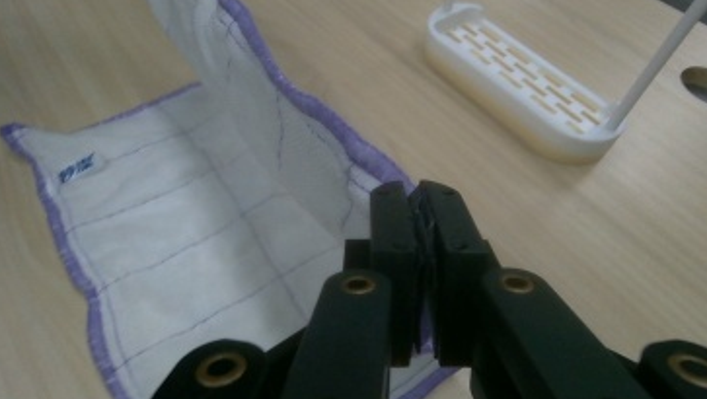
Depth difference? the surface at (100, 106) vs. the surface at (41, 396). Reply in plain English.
That's about 9.7 cm.

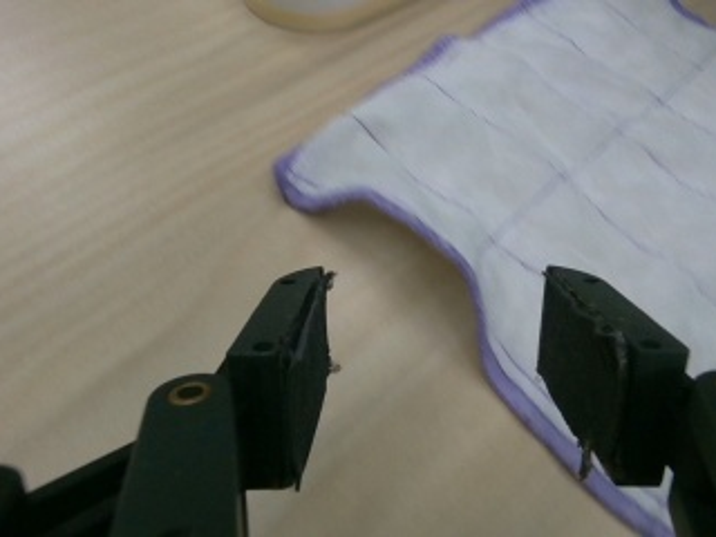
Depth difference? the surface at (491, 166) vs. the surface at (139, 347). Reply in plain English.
That's about 4.4 cm.

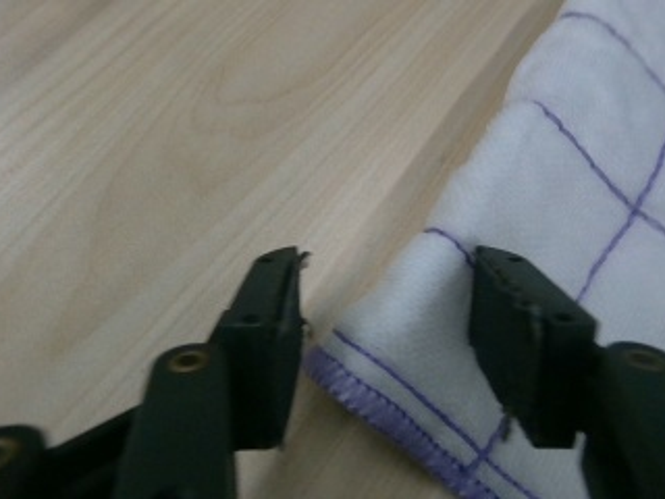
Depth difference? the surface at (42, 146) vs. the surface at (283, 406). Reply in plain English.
That's about 6.5 cm.

